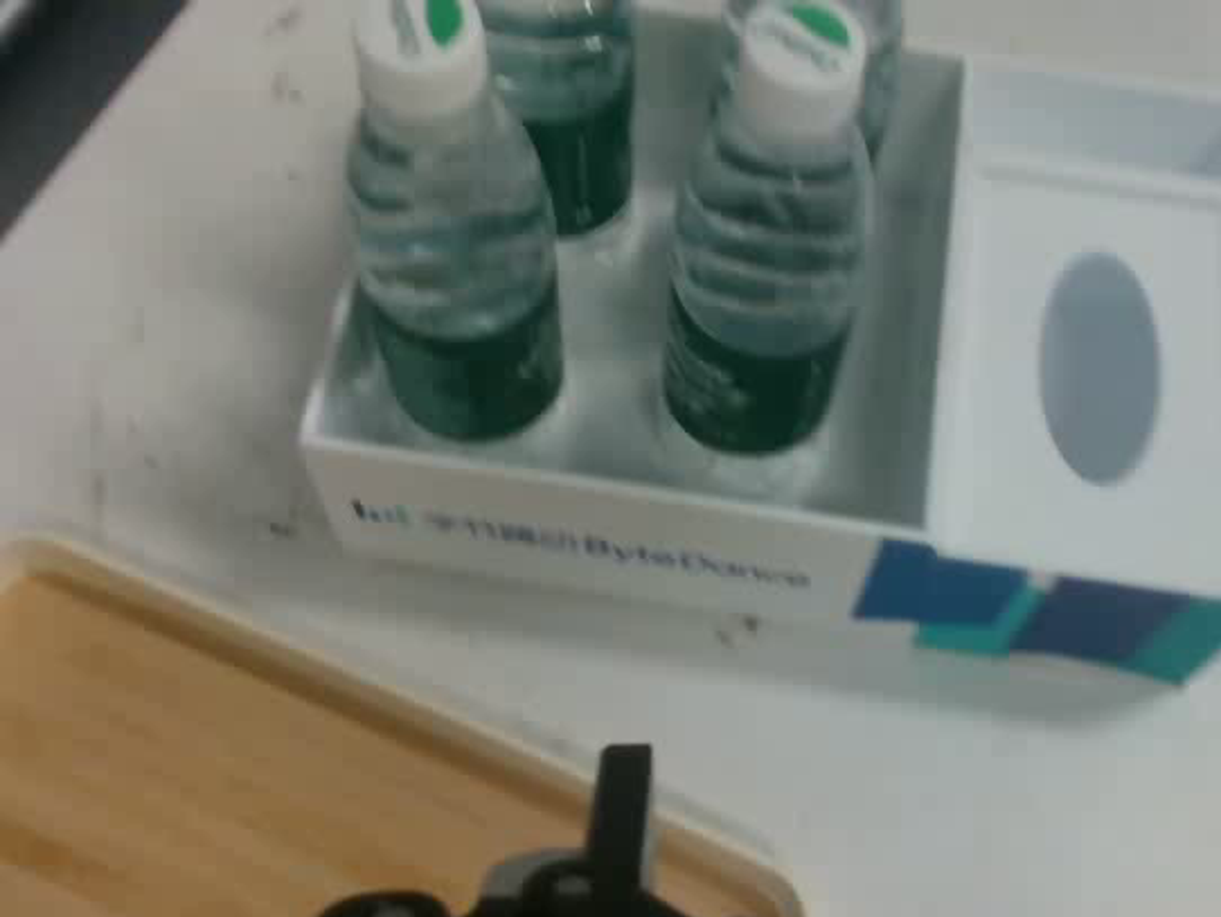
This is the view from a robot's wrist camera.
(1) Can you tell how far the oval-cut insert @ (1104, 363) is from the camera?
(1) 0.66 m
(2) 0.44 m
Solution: 2
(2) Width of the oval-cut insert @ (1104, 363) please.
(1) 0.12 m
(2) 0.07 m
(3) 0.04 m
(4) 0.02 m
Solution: 3
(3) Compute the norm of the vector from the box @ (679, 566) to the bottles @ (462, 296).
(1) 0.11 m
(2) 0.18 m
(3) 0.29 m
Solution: 1
